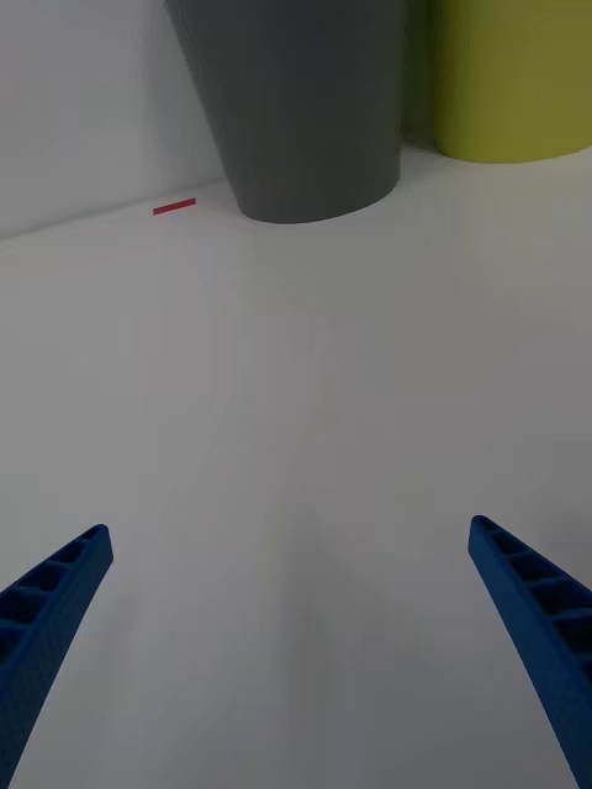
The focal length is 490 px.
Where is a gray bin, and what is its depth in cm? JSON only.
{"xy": [297, 110], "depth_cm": 35.0}
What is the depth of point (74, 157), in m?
0.492
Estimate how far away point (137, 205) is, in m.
0.528
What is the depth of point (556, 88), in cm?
38.3
